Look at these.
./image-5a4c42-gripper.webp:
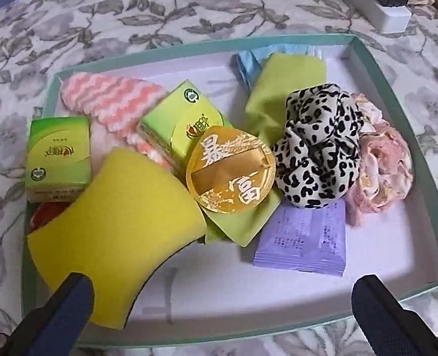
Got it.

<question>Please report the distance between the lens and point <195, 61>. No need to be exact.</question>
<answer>~11 in</answer>
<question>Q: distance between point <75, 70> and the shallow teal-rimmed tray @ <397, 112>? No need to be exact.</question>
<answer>~11 in</answer>
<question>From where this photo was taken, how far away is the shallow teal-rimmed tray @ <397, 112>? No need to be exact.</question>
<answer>~9 in</answer>
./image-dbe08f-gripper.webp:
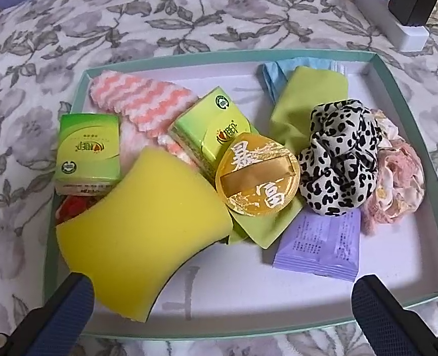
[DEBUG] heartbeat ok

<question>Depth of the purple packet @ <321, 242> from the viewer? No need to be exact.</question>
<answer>~8 in</answer>
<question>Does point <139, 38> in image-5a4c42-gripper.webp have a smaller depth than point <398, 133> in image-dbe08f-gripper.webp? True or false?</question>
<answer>false</answer>
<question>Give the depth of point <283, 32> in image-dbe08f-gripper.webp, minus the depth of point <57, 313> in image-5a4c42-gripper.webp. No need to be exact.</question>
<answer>10 in</answer>
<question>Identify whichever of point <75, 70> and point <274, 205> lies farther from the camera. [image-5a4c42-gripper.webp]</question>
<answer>point <75, 70></answer>
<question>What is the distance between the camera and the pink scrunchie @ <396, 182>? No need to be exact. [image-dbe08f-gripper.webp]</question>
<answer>~8 in</answer>
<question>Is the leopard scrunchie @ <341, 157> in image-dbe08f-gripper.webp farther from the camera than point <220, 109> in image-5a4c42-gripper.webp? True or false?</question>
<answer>false</answer>
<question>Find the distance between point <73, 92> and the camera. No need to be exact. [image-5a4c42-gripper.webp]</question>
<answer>~10 in</answer>
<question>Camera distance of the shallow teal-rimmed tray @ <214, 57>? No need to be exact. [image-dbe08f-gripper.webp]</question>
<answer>~11 in</answer>
